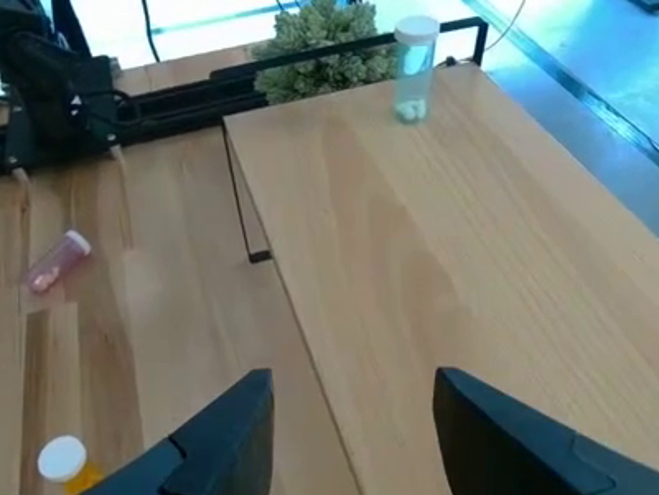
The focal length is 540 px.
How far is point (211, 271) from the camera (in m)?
0.481
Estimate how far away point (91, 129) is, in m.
0.584
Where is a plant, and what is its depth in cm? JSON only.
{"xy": [325, 25], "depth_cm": 48.9}
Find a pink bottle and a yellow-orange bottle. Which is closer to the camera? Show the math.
Pink bottle: pixel (73, 248), depth ≈ 48.7 cm
Yellow-orange bottle: pixel (65, 467), depth ≈ 31.0 cm
Compare the depths: 31.0 < 48.7
Closer: yellow-orange bottle
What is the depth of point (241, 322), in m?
0.443
